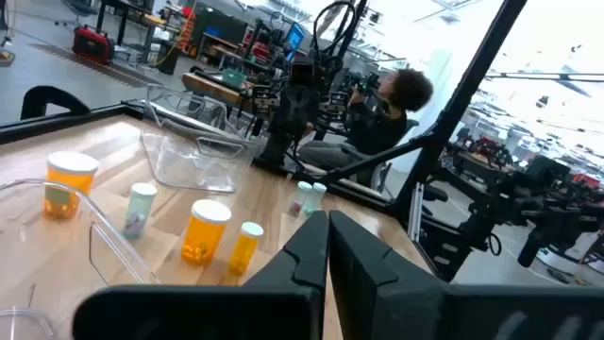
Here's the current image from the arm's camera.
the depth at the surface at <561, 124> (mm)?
Maybe 3888 mm.
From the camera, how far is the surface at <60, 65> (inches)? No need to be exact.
Close to 144 in.
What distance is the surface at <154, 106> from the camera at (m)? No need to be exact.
Somewhere near 0.78 m.
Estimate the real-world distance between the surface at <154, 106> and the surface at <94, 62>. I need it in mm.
The distance is about 4626 mm.
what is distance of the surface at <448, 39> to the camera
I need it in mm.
Close to 4439 mm.
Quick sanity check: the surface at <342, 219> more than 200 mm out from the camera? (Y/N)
N
